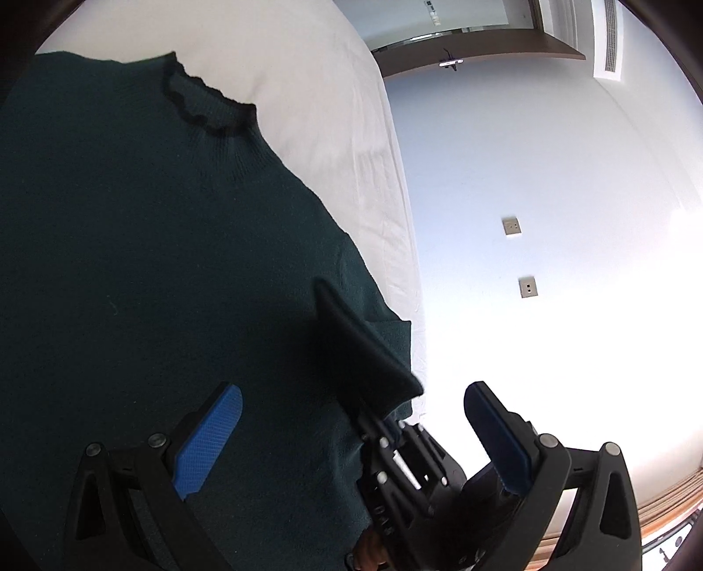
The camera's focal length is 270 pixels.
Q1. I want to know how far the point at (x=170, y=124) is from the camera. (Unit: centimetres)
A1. about 11.5 centimetres

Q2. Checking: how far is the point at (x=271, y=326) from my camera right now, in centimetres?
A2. about 19.4 centimetres

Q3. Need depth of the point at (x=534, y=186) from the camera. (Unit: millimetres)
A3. about 1092 millimetres

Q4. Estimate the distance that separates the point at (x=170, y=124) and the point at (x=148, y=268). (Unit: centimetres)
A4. about 9.6 centimetres

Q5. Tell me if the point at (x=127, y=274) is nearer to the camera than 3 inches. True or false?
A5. false

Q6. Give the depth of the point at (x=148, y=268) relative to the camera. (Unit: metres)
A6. about 0.114 metres

